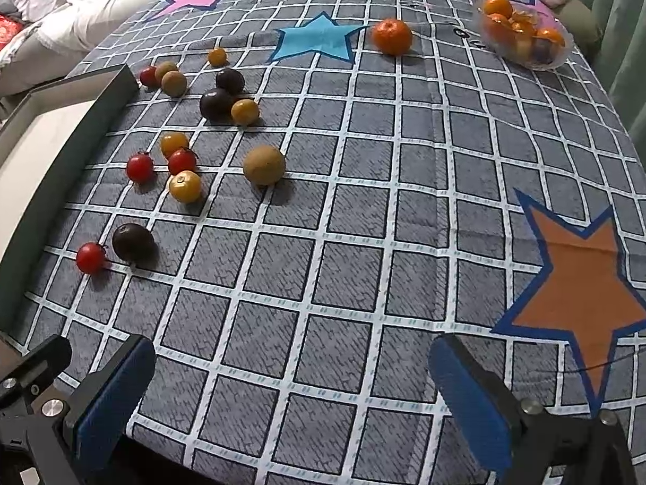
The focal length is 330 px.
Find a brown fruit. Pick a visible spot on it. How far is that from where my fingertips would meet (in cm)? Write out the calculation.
Where the fingertips would meet: at (292, 334), depth ≈ 12.9 cm
Brown fruit: at (263, 165), depth ≈ 19.8 cm
Ahead = object depth - fingertip depth = 19.8 - 12.9 = 6.9 cm
Right of the fingertips ≈ -1.8 cm
Down from the fingertips ≈ -8.5 cm
Distance = √(ahead² + right² + down²) = √(6.9² + (-1.8)² + (-8.5)²) = 11.1 cm
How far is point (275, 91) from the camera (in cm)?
26.3
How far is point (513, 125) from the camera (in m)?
0.212
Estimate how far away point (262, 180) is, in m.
0.204
